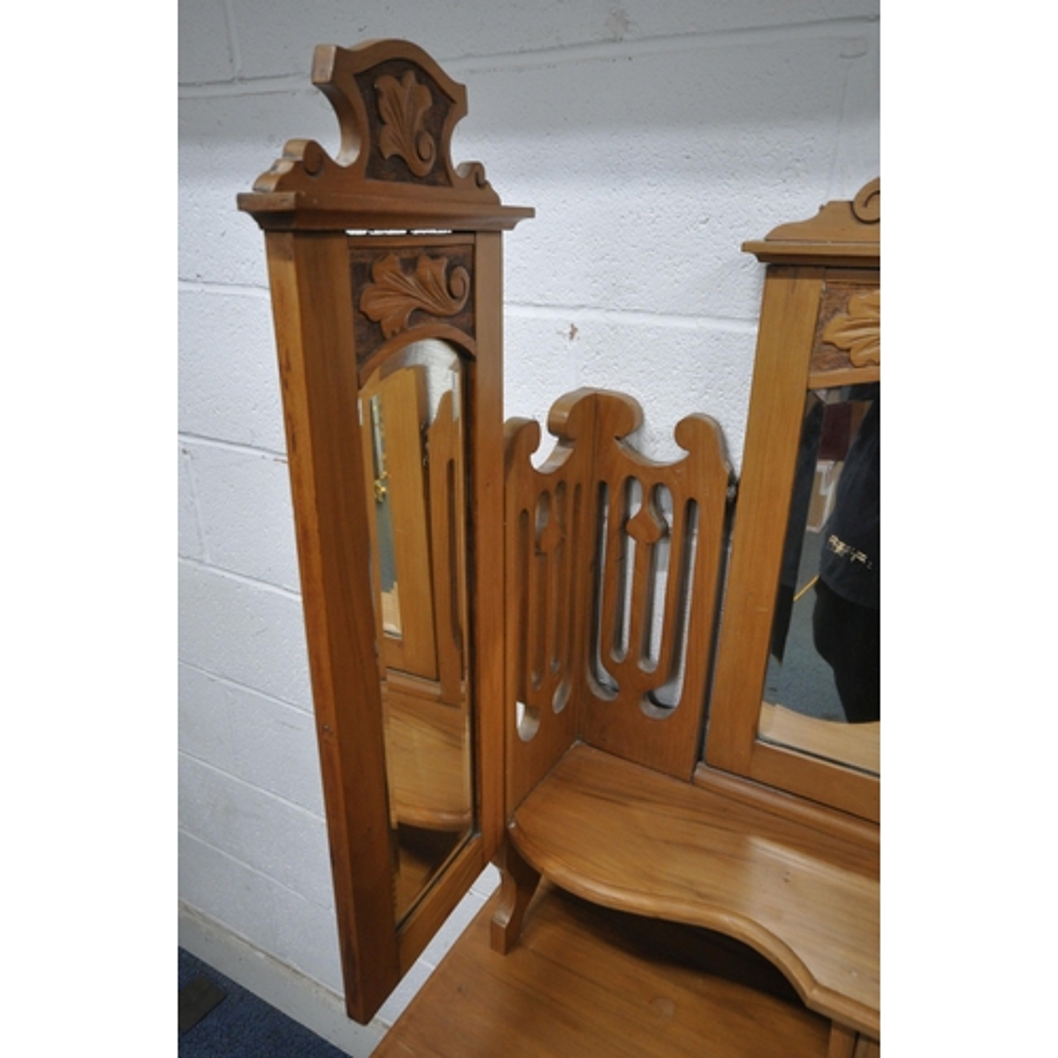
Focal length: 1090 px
Q: What depth would a depth sensor at the camera report for the mirror panel near 798,523? Give it in cm. Just the number.
A: 105.3
Q: Next: the bevelled edge mirror near 398,489 or the wooden shelf near 714,874, which is closer to the camera?
A: bevelled edge mirror
Q: Between the pierced wooden splat near 612,585 and the spot at pixel 817,183, which is nearer the lens?
A: spot at pixel 817,183
Q: What's the range from the camera to the spot at pixel 214,87? Give it in cm. Just the number.
A: 129.5
Q: Estimate the distance that separates the mirror panel near 798,523 and the bevelled edge mirror near 398,489. Give it in cm. Just the number.
A: 40.6
Q: What's the spatial distance between the pierced wooden splat near 612,585 and the wooden shelf near 714,874? Give it in cm. Just the number.
A: 31.1
Q: Please verify whether the lens is less than 56 cm from the spot at pixel 530,635. Return a boolean.
A: false
